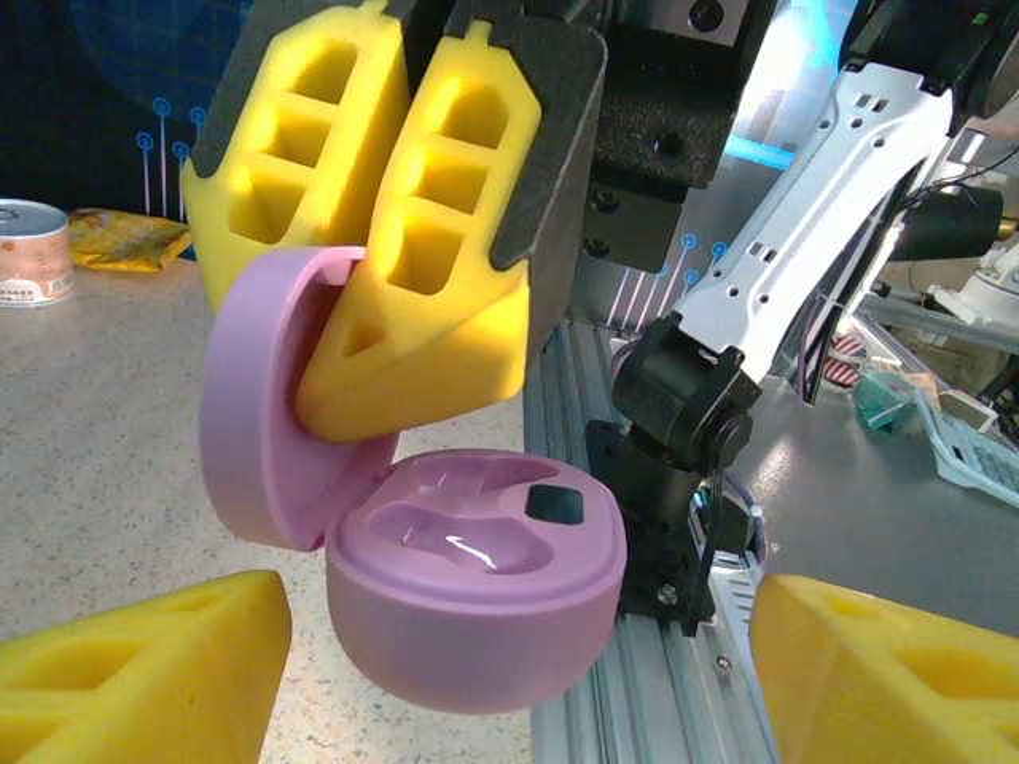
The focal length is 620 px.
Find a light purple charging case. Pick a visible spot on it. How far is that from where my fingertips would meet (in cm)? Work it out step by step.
Where the fingertips would meet: pixel (517, 608), depth ≈ 9.3 cm
Light purple charging case: pixel (475, 592), depth ≈ 6.5 cm
Forward = object depth - fingertip depth = 6.5 - 9.3 = -2.8 cm
Right of the fingertips ≈ -0.5 cm
Down from the fingertips ≈ -1.2 cm
Total distance = √(forward² + right² + down²) = √((-2.8)² + (-0.5)² + (-1.2)²) = 3.1 cm
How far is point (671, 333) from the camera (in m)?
0.40
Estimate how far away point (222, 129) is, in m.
0.10
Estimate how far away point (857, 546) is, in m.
0.52
